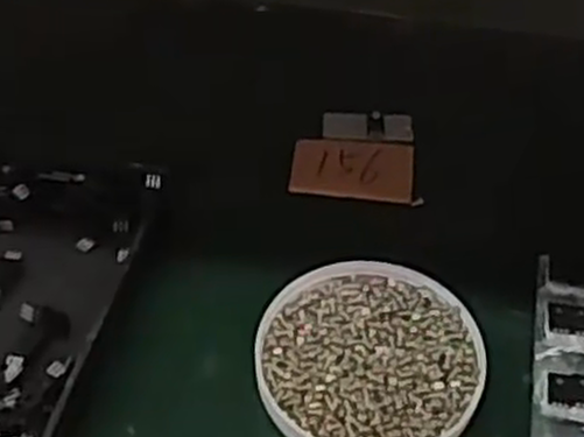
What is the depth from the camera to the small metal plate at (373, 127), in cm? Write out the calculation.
Edges: (322, 124), (412, 129)
Real span across the view ≈ 5.2 cm
Span in pixels = √((412 - 322)² + (129 - 124)²) = 90 px
Focal length ≈ 910 px
Distance = focal length · real span / span in pixels = 910 · 5.2 / 90 = 52.6 cm
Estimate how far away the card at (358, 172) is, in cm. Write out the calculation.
Edges: (291, 164), (413, 176)
Real span across the view ≈ 6.7 cm
Span in pixels = √((413 - 291)² + (176 - 164)²) = 123 px
Distance = focal length · real span / span in pixels = 910 · 6.7 / 123 = 49.6 cm
